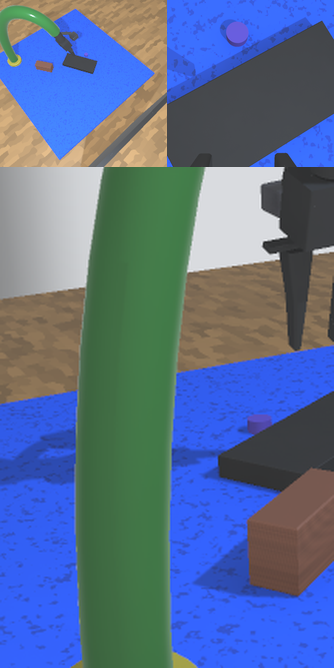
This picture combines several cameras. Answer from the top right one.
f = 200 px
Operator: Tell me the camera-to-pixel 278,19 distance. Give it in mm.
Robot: That's 249 mm.
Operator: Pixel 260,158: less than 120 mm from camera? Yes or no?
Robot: No
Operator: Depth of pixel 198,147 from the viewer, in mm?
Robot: Estimated at 200 mm.
